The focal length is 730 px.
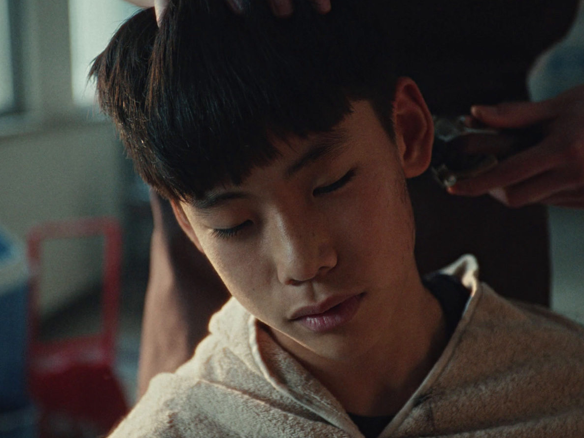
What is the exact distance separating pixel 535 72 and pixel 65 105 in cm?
346

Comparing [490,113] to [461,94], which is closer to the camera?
[490,113]

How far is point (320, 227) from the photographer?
83cm

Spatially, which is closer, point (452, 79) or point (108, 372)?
point (452, 79)

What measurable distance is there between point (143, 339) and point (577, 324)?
0.75 m

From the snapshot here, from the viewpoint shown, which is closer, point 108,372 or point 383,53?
point 383,53

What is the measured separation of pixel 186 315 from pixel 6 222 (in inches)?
110

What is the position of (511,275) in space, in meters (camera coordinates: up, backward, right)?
(-0.10, -1.34, 0.40)

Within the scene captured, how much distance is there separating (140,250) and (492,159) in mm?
4204

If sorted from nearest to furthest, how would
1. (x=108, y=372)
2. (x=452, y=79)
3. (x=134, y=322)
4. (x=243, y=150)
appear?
(x=243, y=150), (x=452, y=79), (x=108, y=372), (x=134, y=322)

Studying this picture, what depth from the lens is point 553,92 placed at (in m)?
6.03

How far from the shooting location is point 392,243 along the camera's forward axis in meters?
0.90

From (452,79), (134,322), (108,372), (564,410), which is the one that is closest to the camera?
(564,410)

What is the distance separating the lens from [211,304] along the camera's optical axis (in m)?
1.25

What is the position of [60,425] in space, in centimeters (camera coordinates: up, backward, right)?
(-78, -277, -88)

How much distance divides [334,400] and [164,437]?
223mm

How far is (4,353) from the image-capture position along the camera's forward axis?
8.48 ft

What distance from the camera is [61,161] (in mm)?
4303

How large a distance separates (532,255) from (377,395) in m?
0.49

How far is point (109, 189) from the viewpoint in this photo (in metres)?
4.91

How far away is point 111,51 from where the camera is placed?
909 mm

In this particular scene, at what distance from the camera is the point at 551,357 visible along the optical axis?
108 cm

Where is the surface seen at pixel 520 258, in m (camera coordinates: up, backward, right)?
(-0.07, -1.33, 0.42)
